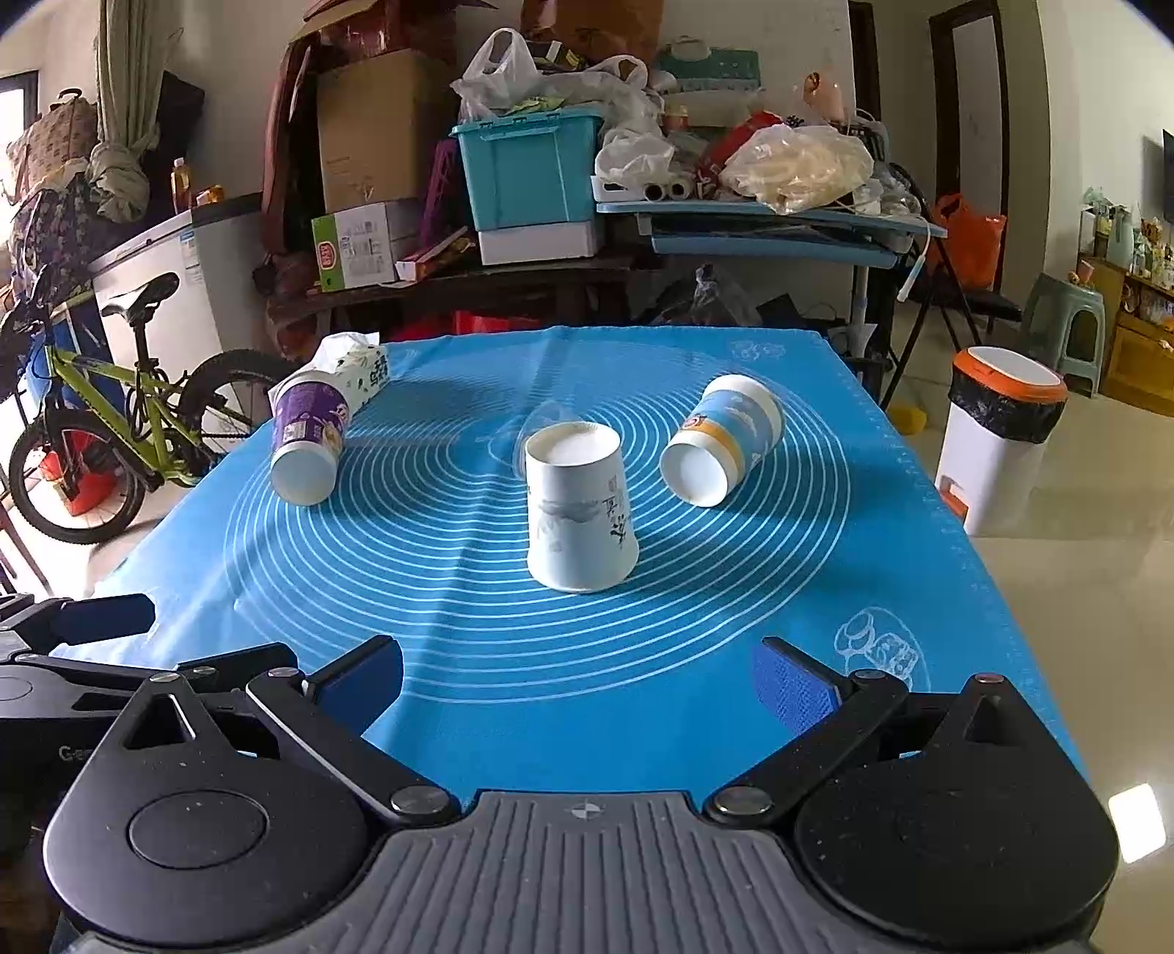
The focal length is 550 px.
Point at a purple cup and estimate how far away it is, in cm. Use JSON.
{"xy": [309, 441], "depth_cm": 37.1}
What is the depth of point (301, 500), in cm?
38.2
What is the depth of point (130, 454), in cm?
85.9
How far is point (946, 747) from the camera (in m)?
0.061
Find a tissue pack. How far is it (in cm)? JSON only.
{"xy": [356, 368], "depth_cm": 52.2}
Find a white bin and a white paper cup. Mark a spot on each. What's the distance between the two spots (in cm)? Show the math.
White bin: at (999, 434), depth ~ 81.2 cm
White paper cup: at (582, 507), depth ~ 27.2 cm
Gap in the image plane ~ 78.7 cm
Depth gap = 81.2 - 27.2 = 54.0 cm
Straight-line distance = sqrt(gap in the image plane**2 + depth gap**2) = sqrt(78.7**2 + 54.0**2) = 95.4 cm
